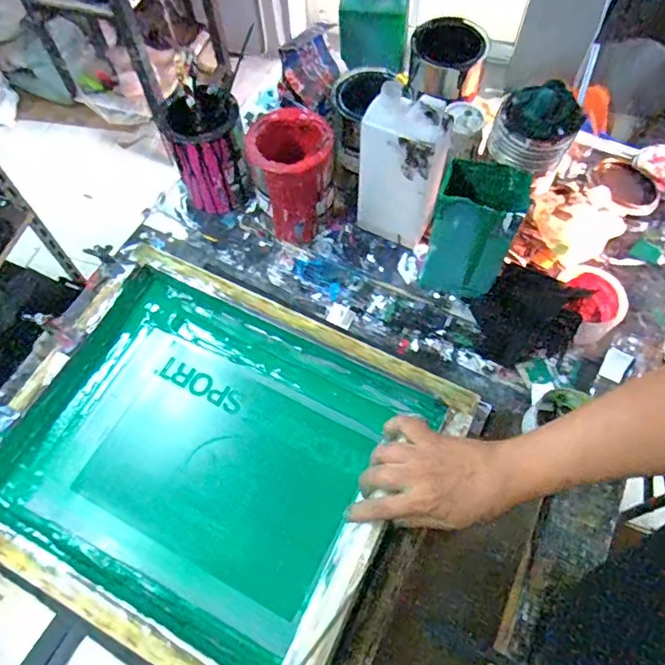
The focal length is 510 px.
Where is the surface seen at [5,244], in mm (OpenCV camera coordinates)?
(-833, -224, 1307)

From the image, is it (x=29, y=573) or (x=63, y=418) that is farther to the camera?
(x=63, y=418)

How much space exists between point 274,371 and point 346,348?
105 mm

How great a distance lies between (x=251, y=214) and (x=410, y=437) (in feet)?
1.446

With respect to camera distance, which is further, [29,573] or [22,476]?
[22,476]

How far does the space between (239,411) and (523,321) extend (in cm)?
39.0

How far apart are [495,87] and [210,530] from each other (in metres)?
2.110

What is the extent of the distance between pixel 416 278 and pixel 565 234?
0.686 feet

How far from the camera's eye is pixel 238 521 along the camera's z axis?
59.8cm

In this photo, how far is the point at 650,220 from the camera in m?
0.757

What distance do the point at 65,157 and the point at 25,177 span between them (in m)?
0.164

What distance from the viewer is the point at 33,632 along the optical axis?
546 mm

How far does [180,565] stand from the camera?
578 mm

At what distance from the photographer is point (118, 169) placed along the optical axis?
6.613ft

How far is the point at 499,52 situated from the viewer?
2.057 m

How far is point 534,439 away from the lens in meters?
0.460

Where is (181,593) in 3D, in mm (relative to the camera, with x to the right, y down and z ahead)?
(-166, 287, 563)

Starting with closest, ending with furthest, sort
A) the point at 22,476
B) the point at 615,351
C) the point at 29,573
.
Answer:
the point at 29,573, the point at 22,476, the point at 615,351

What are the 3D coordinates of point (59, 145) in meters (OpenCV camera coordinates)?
(-1.061, -0.727, 1.991)

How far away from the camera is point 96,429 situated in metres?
0.655

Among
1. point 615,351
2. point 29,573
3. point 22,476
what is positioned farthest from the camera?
point 615,351

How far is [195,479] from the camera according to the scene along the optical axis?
0.621 metres

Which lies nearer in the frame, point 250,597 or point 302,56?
point 250,597
